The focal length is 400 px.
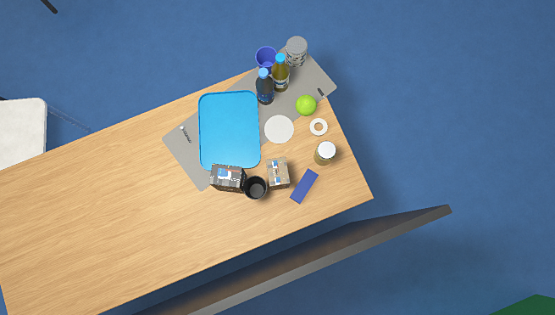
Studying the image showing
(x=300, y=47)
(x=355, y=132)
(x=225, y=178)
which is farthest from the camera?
(x=355, y=132)

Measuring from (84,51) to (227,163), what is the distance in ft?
4.607

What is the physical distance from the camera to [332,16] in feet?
7.508

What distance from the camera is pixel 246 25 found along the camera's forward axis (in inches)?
89.89

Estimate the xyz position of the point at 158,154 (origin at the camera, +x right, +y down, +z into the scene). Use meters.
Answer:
(-0.426, -0.012, 1.429)

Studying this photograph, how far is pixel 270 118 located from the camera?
144.3 centimetres

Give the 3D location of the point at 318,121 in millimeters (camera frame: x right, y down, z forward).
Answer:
(143, -125, 1427)

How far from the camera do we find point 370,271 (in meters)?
2.028

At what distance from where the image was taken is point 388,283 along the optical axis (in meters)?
2.017

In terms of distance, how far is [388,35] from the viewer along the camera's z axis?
7.427 ft

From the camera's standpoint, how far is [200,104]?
145.6 cm

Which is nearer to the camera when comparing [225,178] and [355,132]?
[225,178]

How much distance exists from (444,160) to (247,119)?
3.929 feet

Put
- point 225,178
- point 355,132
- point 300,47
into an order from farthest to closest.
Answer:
point 355,132 > point 300,47 > point 225,178

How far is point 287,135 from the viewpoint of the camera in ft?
4.695

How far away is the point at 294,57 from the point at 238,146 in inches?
14.38

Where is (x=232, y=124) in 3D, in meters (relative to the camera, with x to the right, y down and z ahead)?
(-0.161, -0.118, 1.441)

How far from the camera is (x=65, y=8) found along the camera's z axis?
2.317 metres

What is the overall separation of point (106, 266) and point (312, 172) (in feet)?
2.518

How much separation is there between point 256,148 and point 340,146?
295 millimetres

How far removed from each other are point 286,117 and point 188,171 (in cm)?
39.7

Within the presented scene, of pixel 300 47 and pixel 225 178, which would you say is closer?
pixel 225 178
